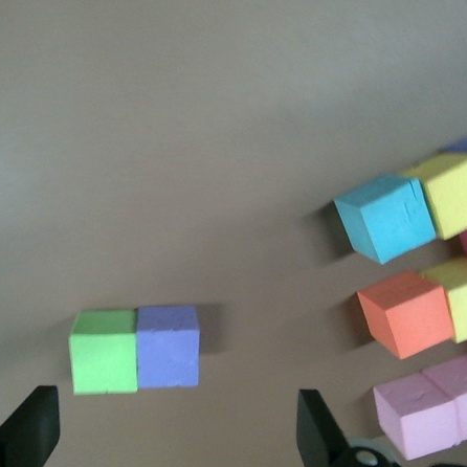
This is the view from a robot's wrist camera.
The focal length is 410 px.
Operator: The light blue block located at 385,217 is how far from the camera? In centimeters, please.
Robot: 37.2 centimeters
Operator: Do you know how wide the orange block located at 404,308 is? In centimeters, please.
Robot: 8.5 centimeters
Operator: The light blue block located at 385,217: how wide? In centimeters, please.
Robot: 7.8 centimeters
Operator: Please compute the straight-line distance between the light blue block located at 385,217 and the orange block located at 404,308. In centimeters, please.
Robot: 9.6 centimeters
